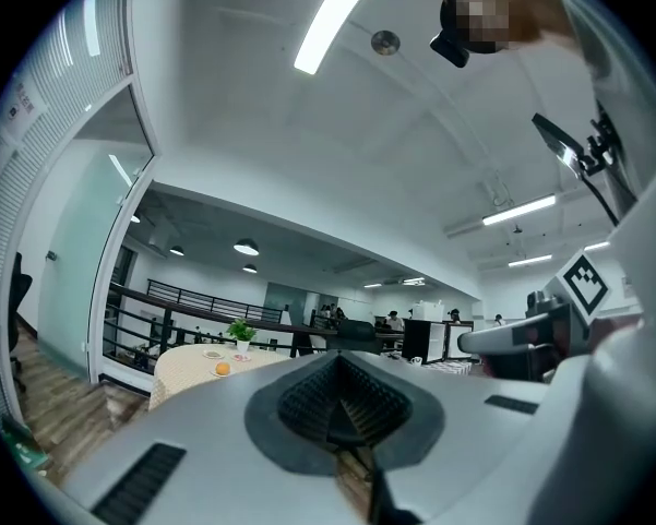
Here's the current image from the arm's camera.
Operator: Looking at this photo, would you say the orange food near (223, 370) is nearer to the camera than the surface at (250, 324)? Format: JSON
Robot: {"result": true}
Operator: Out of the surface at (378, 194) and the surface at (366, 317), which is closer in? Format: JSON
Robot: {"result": "surface at (378, 194)"}
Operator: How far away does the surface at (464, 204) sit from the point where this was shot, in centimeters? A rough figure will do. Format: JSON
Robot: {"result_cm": 281}
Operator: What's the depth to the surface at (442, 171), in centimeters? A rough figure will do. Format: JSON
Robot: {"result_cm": 237}
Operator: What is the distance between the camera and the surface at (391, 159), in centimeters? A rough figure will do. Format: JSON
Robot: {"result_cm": 252}
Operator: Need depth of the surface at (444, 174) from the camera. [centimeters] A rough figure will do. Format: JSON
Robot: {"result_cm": 239}
